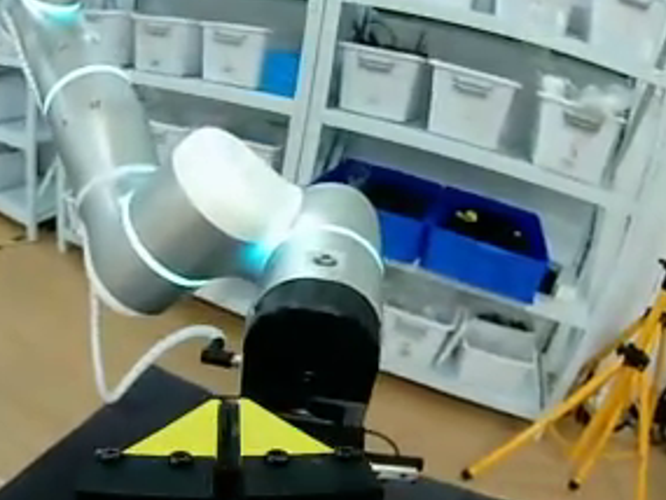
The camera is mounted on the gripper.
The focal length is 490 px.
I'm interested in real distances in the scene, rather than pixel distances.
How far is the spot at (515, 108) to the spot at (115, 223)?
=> 4.9 feet
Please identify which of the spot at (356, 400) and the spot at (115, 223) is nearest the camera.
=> the spot at (356, 400)
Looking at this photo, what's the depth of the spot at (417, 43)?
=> 5.9 feet
